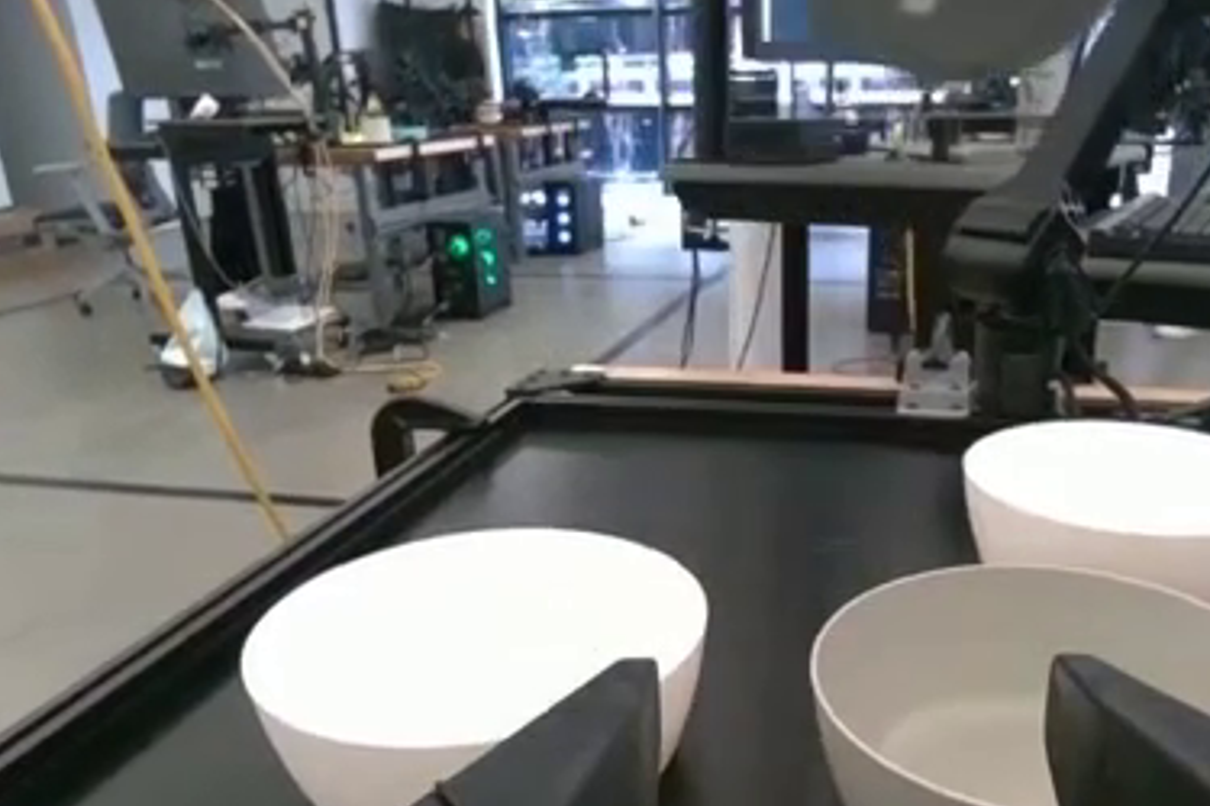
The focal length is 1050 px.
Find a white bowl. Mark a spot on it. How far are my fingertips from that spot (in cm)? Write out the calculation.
Where the fingertips would meet: at (860, 711), depth ≈ 11.0 cm
White bowl: at (437, 643), depth ≈ 42.8 cm
Ahead = object depth - fingertip depth = 42.8 - 11.0 = 31.8 cm
Right of the fingertips ≈ -14.4 cm
Down from the fingertips ≈ 2.8 cm
Distance = √(ahead² + right² + down²) = √(31.8² + (-14.4)² + 2.8²) = 35.0 cm
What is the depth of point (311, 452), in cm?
326.5
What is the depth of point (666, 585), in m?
0.404
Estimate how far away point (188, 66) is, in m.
3.871
